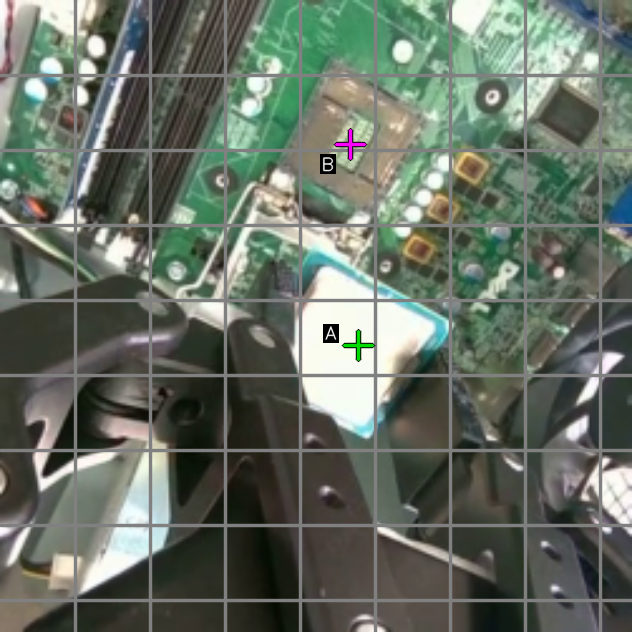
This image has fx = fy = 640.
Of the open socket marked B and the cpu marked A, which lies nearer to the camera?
the cpu
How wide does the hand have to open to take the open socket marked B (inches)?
1.6 inches
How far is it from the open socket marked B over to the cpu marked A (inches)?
4.9 inches
